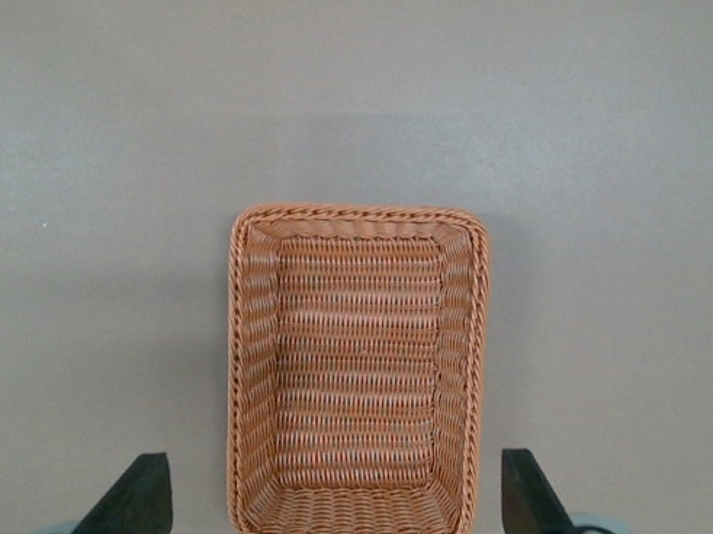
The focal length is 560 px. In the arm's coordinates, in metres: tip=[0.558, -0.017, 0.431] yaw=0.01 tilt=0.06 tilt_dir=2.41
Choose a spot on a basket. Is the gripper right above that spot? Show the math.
Basket: at (359, 301)
Spot straight below the gripper: (379, 284)
Gap right in the picture ≈ -0.021 m
Gap up in the picture ≈ -0.018 m
Picture right, in the arm's axes = (cos(yaw), sin(yaw)) = (cos(0.01), sin(0.01)) = (1.000, 0.010)
Picture up, in the arm's axes = (-sin(yaw), cos(yaw)) = (-0.010, 1.000)
Move = gap right * picture right + gap up * picture up = -0.021 * (1.000, 0.010) + (-0.018) * (-0.010, 1.000) = (-0.021, -0.018) m
Target = tip + move = (0.558, -0.017) + (-0.021, -0.018) = (0.537, -0.035) m
Length of the move = sqrt((-0.021)^2 + (-0.018)^2) = 0.028 m
Lined up (within 0.02 m)? 0.028 >= 0.02, so no
